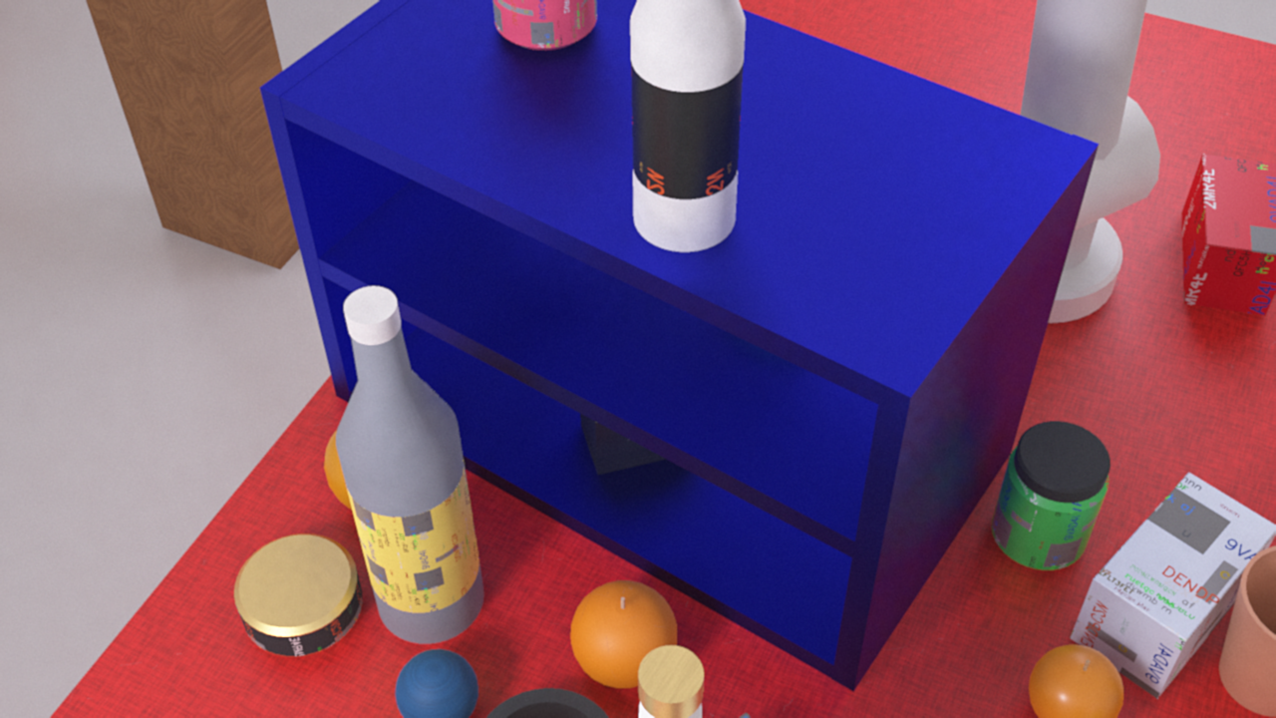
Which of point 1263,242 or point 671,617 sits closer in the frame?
point 671,617

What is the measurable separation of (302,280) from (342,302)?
113.7cm

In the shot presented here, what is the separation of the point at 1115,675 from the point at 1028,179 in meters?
0.329

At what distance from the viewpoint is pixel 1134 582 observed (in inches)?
38.39

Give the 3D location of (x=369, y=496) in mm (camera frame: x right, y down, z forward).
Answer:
(-166, 85, 914)

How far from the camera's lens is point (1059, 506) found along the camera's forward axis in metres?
1.013

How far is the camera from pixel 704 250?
33.70 inches

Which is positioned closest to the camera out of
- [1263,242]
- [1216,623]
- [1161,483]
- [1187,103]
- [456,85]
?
[456,85]

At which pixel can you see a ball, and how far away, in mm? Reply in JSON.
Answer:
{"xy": [437, 686], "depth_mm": 955}

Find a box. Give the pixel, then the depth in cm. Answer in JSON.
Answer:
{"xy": [1230, 235], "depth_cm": 120.4}

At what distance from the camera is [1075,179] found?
901 millimetres

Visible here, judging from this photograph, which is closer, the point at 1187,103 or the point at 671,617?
the point at 671,617

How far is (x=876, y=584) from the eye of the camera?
917 millimetres

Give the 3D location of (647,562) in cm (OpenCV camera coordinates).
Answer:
(0.7, 14.7, 106.4)

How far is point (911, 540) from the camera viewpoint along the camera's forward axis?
3.124ft

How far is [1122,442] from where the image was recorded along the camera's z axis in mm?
1151

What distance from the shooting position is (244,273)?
2223 millimetres

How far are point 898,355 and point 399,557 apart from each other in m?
0.360

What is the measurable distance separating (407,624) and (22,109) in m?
1.818
